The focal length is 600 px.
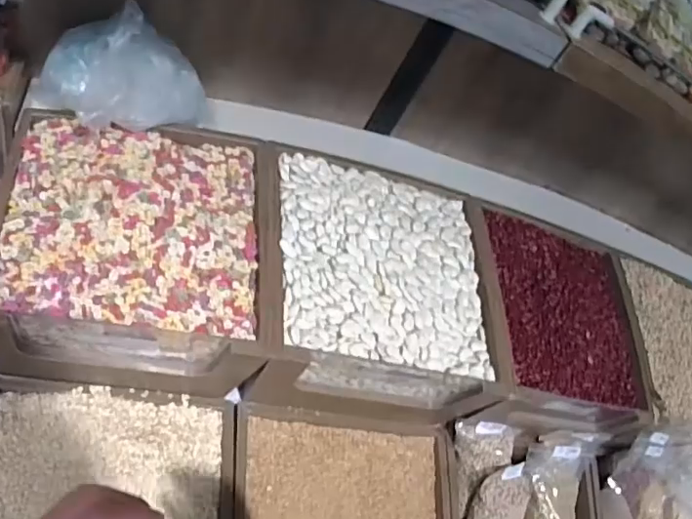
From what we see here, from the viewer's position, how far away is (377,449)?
34.47 inches

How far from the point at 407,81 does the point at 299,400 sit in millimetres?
525

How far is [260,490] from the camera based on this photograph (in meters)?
0.765

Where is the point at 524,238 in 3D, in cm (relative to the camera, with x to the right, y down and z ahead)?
(30.1, -4.8, 97.8)

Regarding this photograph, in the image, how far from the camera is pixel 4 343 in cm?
60.1

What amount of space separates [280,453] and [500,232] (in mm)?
493

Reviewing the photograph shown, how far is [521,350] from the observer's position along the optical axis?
2.803 feet

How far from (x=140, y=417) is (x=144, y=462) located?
66 mm

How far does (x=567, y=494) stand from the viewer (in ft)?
3.222

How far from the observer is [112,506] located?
295mm

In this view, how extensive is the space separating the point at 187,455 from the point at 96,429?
12.7 centimetres

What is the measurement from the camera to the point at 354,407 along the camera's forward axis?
2.762ft

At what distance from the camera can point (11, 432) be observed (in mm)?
658

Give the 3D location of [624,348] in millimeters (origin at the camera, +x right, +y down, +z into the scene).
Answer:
(506, 120, 983)

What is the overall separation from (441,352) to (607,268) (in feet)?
1.603

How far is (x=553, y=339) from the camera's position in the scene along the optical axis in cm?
89.1

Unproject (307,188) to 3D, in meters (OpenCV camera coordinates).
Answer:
(-0.050, -0.097, 0.825)
